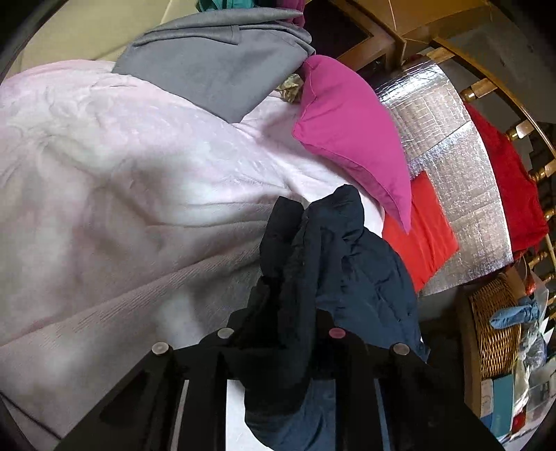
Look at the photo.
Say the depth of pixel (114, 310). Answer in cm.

It's roughly 11.2 cm from the lens.

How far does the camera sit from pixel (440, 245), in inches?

That's 27.8 in.

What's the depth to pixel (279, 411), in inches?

2.6 in, roughly.

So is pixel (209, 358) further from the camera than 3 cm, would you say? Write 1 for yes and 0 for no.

1

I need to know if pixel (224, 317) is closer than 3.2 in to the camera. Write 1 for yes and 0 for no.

0

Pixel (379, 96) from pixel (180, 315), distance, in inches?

Straight line: 36.3 in.

